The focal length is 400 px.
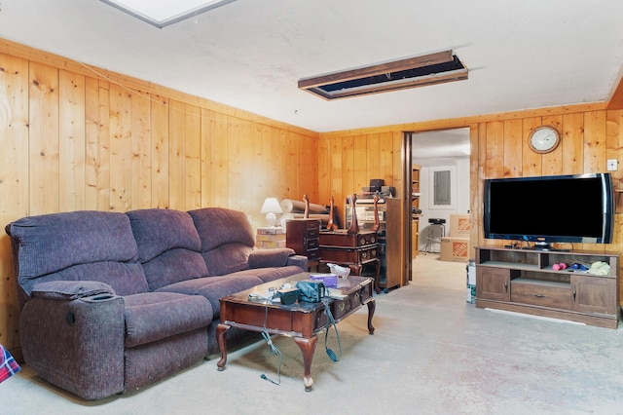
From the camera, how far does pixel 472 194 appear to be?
4941 mm

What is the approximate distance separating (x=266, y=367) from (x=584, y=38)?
304cm

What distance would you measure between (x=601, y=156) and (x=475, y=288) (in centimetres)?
191

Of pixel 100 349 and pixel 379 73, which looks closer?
pixel 100 349

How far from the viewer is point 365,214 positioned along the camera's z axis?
5449 mm

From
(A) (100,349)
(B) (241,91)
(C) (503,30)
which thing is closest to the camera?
(A) (100,349)

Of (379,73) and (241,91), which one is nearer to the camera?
(379,73)

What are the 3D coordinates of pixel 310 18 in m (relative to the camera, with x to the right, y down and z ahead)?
(-0.01, -1.12, 2.39)

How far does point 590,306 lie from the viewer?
149 inches

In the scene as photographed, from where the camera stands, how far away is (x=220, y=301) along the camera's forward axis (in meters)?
2.68

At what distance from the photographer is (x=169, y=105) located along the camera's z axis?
12.7 feet

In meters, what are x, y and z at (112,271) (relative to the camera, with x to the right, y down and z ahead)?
(-1.41, 0.45, 2.86)

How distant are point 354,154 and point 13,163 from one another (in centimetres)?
412

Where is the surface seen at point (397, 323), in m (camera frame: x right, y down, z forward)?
(0.80, 1.08, 3.73)

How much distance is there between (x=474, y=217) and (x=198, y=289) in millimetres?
3500

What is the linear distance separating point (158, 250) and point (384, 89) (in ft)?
8.08

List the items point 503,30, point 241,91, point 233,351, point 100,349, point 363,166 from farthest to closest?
point 363,166
point 241,91
point 233,351
point 503,30
point 100,349

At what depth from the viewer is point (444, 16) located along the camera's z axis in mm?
2352

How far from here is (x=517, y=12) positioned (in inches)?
90.1

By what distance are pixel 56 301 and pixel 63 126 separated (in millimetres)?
1459

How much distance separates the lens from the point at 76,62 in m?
3.11

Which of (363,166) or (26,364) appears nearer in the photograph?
(26,364)

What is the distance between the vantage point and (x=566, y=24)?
2.45m
